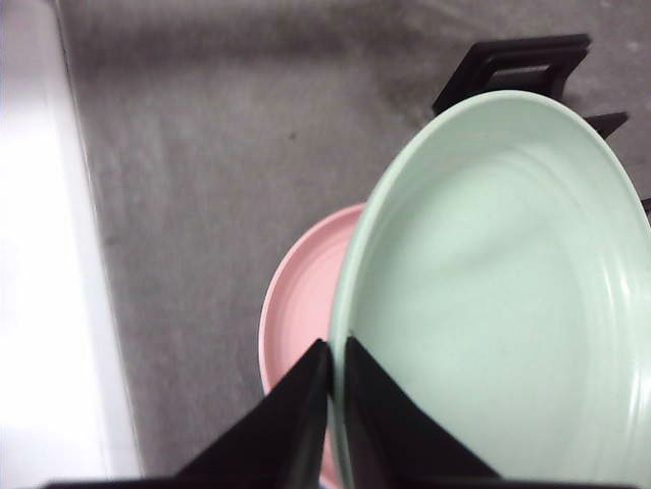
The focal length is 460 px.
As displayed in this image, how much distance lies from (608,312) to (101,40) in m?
0.404

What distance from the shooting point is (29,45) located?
1.183 feet

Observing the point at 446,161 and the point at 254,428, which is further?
the point at 446,161

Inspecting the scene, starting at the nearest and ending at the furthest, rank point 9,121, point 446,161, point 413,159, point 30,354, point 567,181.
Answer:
point 413,159, point 446,161, point 567,181, point 30,354, point 9,121

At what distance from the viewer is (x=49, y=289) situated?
298 mm

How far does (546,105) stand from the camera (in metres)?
0.168

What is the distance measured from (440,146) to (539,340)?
0.095 metres

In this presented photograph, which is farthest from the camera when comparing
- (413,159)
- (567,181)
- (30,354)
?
(30,354)

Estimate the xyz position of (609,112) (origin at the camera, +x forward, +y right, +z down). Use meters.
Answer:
(0.475, 0.295, -0.137)

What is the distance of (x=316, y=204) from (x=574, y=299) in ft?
0.671

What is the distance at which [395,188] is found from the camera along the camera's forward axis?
13.7 cm

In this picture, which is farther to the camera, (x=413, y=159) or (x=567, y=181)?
(x=567, y=181)

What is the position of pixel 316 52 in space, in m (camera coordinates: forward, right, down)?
(0.421, -0.008, -0.175)

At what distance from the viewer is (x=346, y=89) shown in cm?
41.2

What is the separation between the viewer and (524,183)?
0.188m

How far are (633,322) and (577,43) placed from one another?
0.903 feet

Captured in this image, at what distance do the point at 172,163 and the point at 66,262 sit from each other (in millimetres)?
101

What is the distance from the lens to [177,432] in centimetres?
28.2

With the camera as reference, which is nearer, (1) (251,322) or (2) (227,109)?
(1) (251,322)

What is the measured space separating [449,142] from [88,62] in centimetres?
32.9

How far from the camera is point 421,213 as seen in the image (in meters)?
0.164

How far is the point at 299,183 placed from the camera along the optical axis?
365mm

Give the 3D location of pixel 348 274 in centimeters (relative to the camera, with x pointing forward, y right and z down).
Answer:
(11.8, 0.6, 0.8)
